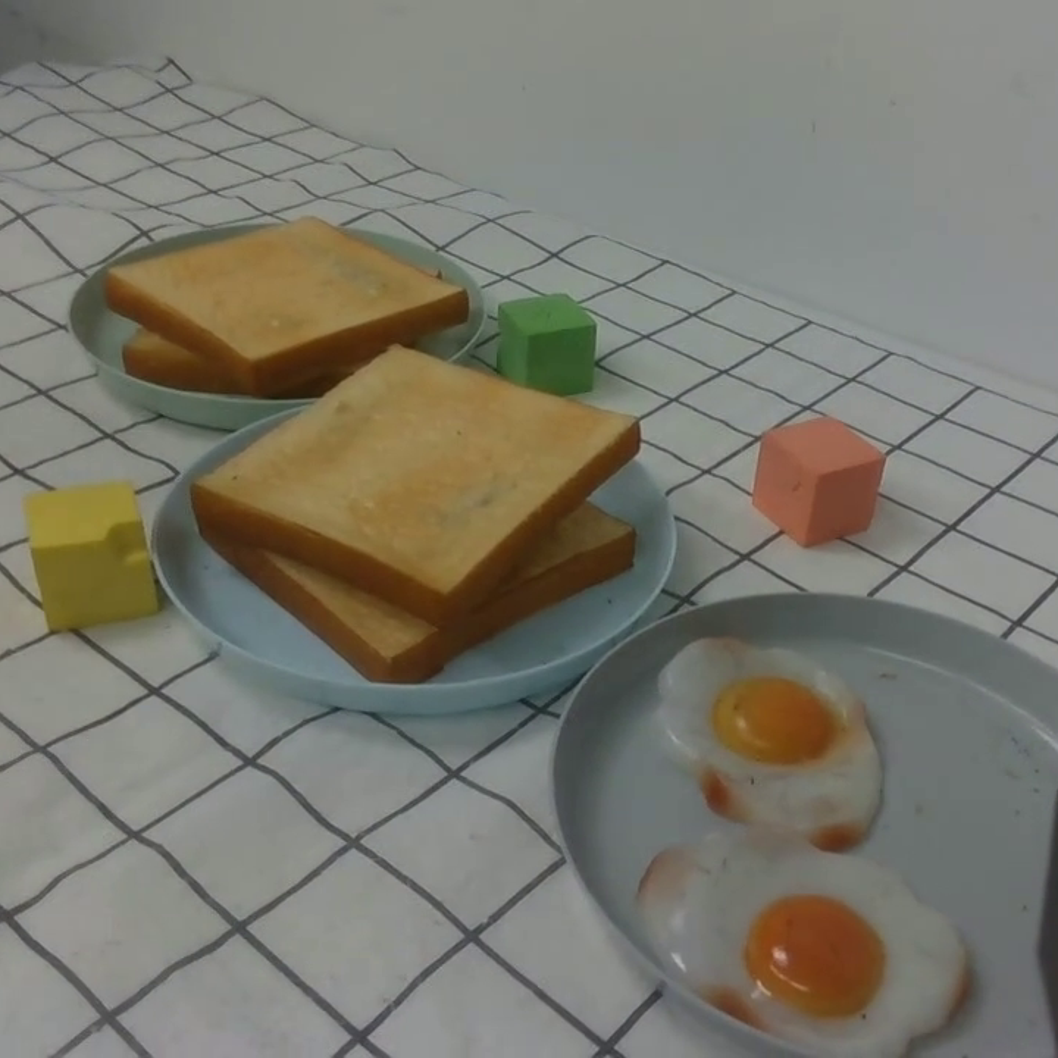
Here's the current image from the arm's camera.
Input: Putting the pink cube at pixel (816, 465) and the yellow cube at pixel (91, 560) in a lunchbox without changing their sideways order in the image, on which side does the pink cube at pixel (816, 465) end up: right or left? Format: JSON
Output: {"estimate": "right"}
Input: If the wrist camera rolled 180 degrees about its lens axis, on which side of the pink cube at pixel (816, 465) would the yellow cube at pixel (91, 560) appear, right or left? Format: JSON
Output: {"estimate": "right"}
